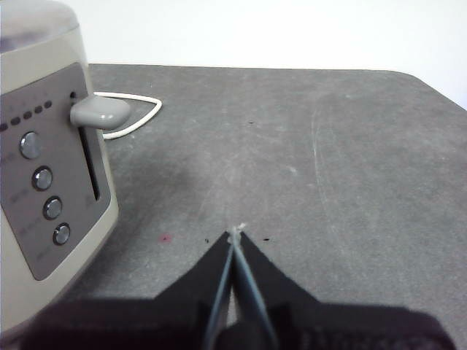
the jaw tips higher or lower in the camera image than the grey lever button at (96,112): Lower.
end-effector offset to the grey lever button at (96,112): 8.2 centimeters to the left, 3.6 centimeters up, 7.6 centimeters forward.
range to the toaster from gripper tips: 12.3 centimeters.
